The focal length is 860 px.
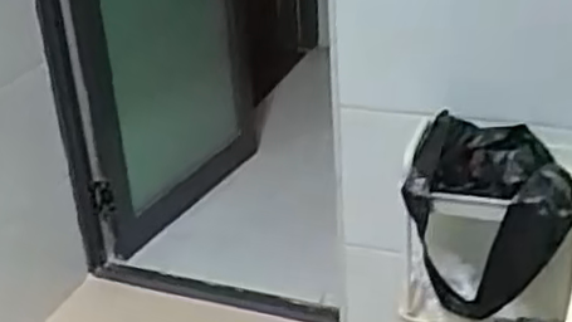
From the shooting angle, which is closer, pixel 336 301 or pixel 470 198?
pixel 470 198

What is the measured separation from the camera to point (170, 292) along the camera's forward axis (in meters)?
2.19

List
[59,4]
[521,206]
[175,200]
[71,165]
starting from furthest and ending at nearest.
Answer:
1. [175,200]
2. [71,165]
3. [59,4]
4. [521,206]

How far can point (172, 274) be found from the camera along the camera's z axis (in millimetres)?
2256

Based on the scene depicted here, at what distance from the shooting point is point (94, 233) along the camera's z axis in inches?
89.75

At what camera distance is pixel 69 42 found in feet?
6.54

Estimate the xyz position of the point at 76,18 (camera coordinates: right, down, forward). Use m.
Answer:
(-0.481, -0.327, 1.948)

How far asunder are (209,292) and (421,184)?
3.274ft

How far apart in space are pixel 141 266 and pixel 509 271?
1.17 metres

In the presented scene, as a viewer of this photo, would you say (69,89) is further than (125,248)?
No

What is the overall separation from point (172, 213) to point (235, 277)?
0.30 metres

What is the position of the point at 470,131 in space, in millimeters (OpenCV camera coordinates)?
(307, -49, 1477)

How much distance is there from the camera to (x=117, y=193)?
225.9 centimetres

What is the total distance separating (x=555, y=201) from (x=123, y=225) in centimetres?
129.7

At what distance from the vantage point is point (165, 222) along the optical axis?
7.709 feet

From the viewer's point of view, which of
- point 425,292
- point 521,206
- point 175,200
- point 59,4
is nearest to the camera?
point 521,206

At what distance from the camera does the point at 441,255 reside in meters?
1.46

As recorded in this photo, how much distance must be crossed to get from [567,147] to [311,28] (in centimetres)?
149.2

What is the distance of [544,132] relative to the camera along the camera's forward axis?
152.2cm

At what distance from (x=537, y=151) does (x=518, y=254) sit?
171mm

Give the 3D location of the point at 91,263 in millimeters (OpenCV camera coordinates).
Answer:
(-524, 276, 2278)

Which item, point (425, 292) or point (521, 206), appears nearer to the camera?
point (521, 206)

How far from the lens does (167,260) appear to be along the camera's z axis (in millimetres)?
2255
